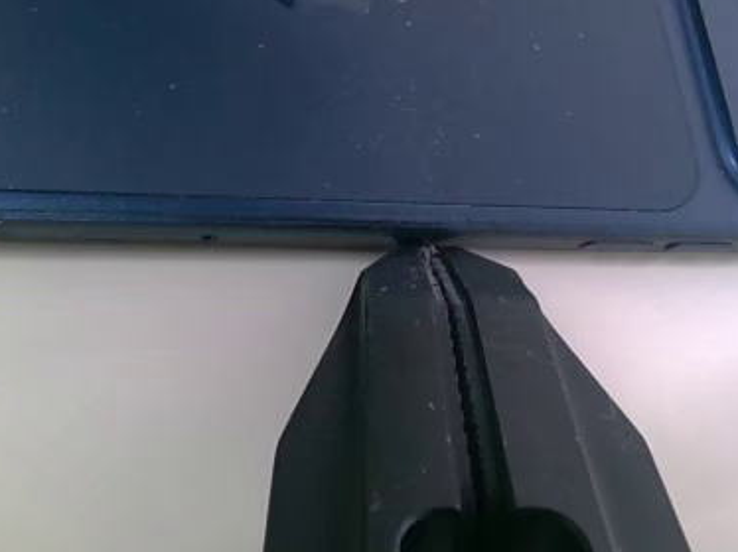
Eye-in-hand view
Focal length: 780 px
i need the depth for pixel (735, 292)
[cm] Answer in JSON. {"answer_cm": 11.6}
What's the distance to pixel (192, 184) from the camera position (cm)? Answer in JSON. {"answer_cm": 8.8}
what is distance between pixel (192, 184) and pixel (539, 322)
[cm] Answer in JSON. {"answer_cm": 4.2}
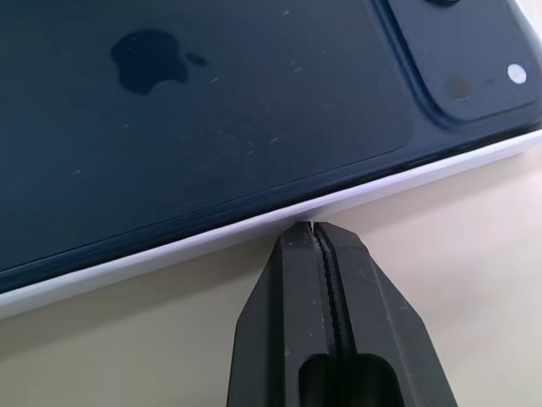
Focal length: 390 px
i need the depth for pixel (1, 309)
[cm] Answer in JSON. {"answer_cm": 7.6}
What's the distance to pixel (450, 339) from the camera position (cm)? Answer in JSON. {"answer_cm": 10.0}
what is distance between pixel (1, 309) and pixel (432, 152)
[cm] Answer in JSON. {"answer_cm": 10.0}
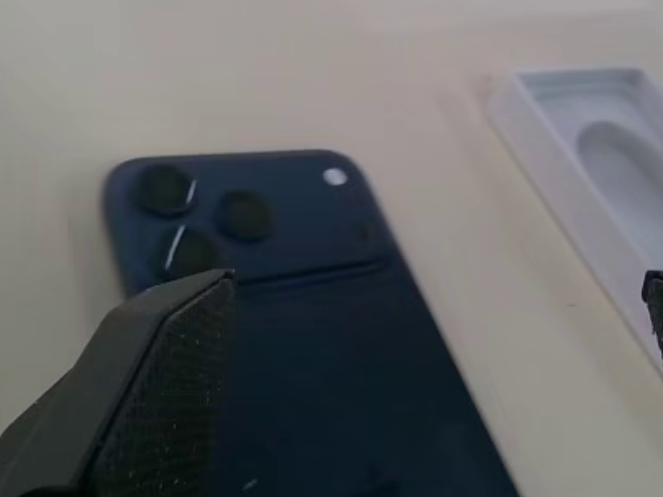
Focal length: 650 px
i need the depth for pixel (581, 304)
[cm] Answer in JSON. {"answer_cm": 21.8}
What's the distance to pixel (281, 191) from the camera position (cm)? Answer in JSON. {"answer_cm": 18.6}
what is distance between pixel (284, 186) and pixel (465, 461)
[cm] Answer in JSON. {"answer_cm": 9.0}
